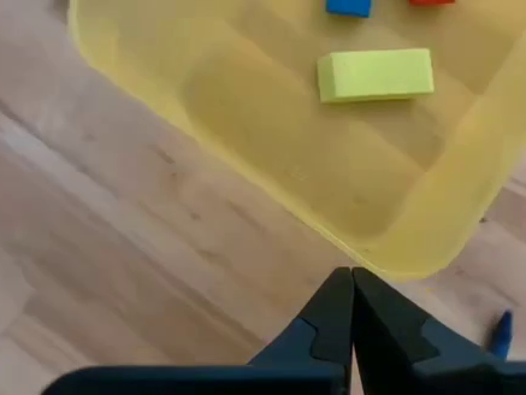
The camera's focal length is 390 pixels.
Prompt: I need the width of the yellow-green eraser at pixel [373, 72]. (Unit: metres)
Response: 0.02m

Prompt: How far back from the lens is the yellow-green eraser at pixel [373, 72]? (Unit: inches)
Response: 7in

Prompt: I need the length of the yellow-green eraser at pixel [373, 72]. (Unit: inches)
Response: 2in

